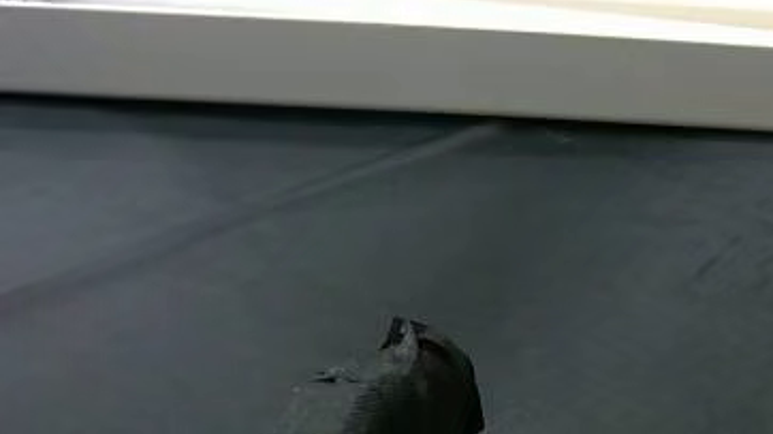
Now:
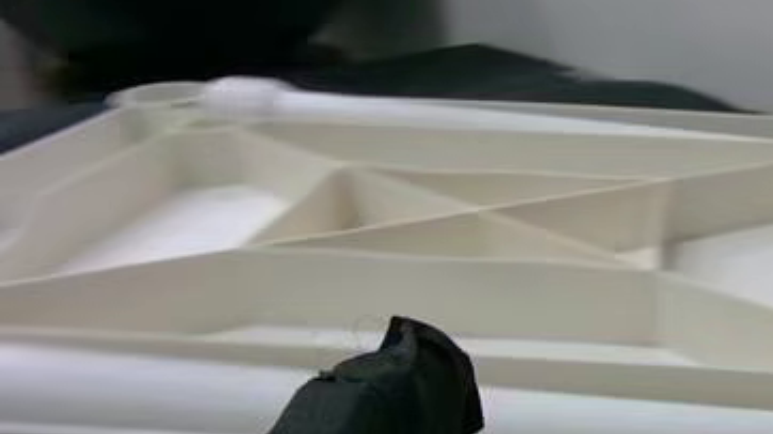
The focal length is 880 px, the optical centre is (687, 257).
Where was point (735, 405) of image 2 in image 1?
[758, 24]
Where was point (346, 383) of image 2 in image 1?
on the gripper
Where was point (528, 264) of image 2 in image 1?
out of view
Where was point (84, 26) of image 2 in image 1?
out of view
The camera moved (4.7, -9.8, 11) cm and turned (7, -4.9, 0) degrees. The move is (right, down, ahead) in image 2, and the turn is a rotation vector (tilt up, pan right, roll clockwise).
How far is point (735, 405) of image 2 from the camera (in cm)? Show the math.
Match in image 1: (758, 24)
Lens distortion: small
Corrected for the turn = (758, 24) rotated by (-7, 4.9, 0) degrees = (832, 134)
Shift in y = 134 - 405 = -271 px
Pixels from centre = 134 - 257 = -123 px
Depth = (focal length * move down - pixels from centre * move ahead) / shift = (880 * (-9.8) - (-123) * 11) / (-271) = (-8624 - (-1353)) / (-271) = -7271 / (-271) = 26.8 cm
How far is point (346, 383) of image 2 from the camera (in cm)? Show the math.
Match in image 1: it moves with the camera, so can't triangulate
Estimated depth ~ 8.1 cm
